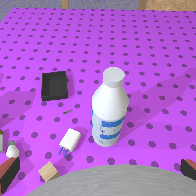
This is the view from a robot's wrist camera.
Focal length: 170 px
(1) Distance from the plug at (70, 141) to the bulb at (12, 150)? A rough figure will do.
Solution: 119 mm
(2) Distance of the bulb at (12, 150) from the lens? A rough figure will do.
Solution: 335 mm
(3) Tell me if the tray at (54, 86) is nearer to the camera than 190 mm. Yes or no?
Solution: no
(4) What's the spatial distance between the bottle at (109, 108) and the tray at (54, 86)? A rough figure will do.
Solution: 260 mm
